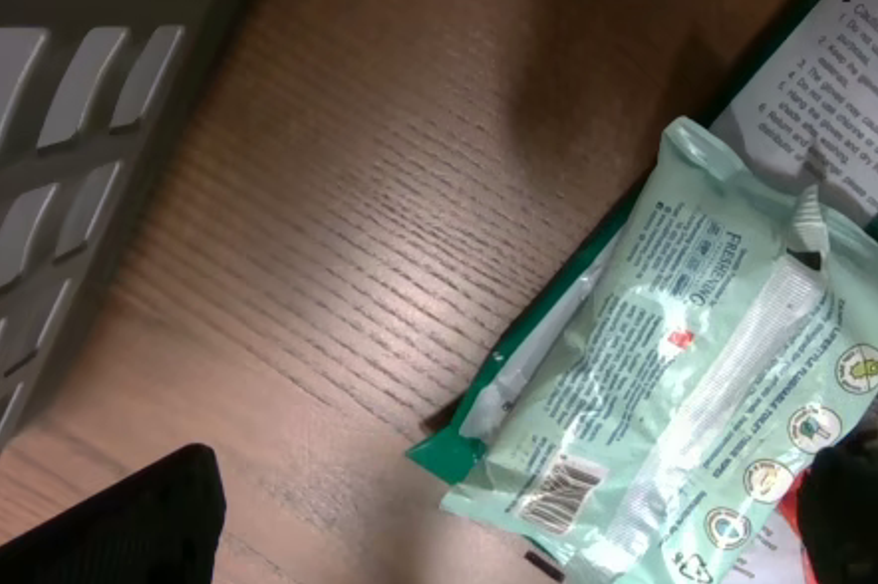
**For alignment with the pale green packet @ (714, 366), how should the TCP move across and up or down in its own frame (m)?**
0.054 to the right and 0.026 down

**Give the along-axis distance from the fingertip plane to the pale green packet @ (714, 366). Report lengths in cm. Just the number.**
6.5

